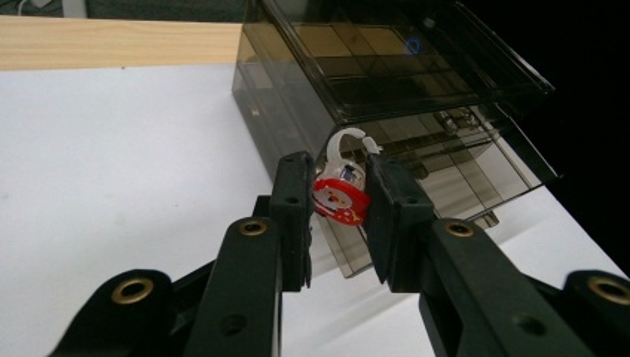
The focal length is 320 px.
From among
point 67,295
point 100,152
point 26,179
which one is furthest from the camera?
point 100,152

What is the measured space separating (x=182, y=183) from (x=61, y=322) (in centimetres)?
10.3

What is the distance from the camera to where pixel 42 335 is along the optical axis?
6.41 inches

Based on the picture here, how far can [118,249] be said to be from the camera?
195mm

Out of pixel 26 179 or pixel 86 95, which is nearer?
pixel 26 179

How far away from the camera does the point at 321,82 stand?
177mm

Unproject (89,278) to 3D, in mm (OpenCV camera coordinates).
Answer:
(-128, 57, 182)

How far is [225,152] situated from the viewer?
0.849ft

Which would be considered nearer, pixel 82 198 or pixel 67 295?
pixel 67 295

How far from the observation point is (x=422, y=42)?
30.9 cm

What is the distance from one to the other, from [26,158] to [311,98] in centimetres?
19.0

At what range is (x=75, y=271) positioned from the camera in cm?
18.2

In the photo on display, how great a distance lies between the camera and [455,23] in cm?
29.8

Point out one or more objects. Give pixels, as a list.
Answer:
- small red padlock (342, 195)
- smoky clear plastic drawer box (385, 73)

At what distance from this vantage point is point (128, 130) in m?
0.242

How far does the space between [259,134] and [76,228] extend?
0.135m

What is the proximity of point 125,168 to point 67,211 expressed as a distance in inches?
1.71

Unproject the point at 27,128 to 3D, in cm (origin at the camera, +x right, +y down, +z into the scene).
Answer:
(-19.7, -3.4, 21.9)
